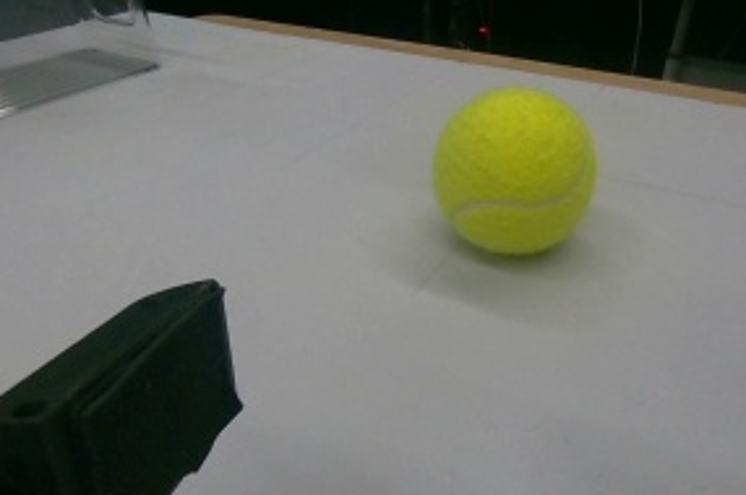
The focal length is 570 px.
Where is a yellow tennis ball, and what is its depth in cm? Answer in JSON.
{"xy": [512, 152], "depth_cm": 20.0}
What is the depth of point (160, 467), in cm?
7.0
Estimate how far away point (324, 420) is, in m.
0.172
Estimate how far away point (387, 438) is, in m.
0.167
